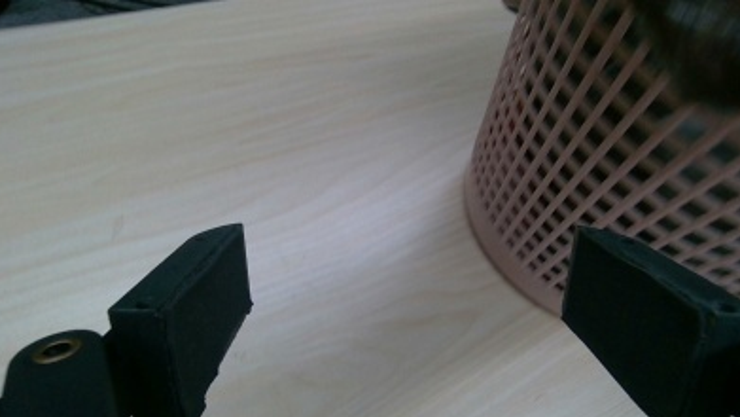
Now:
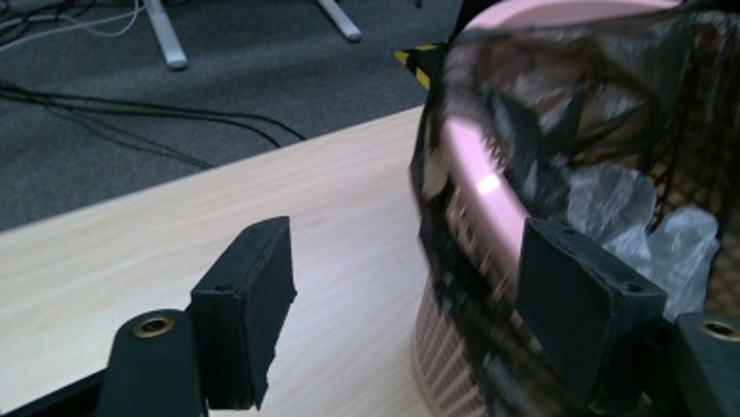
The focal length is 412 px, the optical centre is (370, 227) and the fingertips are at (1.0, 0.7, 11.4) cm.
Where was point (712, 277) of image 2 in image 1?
out of view
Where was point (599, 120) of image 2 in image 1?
out of view
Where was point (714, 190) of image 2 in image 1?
out of view
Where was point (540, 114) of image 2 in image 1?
out of view
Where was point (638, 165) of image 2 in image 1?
out of view
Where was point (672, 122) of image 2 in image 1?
out of view
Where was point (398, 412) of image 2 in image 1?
[442, 247]
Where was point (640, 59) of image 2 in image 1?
out of view
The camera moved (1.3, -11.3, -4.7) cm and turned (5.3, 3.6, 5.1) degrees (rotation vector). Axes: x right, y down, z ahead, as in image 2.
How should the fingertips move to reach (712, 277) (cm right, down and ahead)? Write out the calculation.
Same point in image 1: out of view, so can't triangulate
Depth: about 25.0 cm
Right of the camera: about 21.0 cm
Down from the camera: about 3.1 cm
From the fingertips = (right, down, depth) - fingertips = (21.0, 3.1, 25.0) - (1.0, 0.7, 11.4) = (20.0, 2.4, 13.6) cm
Between the fingers? no
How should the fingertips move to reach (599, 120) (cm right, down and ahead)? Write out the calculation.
Same point in image 1: out of view, so can't triangulate
Depth: about 25.0 cm
Right of the camera = (x - centre x) * depth / focal length = (599 - 370) * 25.0 / 412 = 13.9 cm
Down from the camera = (y - centre y) * depth / focal length = (120 - 227) * 25.0 / 412 = -6.5 cm
From the fingertips = (right, down, depth) - fingertips = (13.9, -6.5, 25.0) - (1.0, 0.7, 11.4) = (12.9, -7.2, 13.6) cm
Between the fingers? no
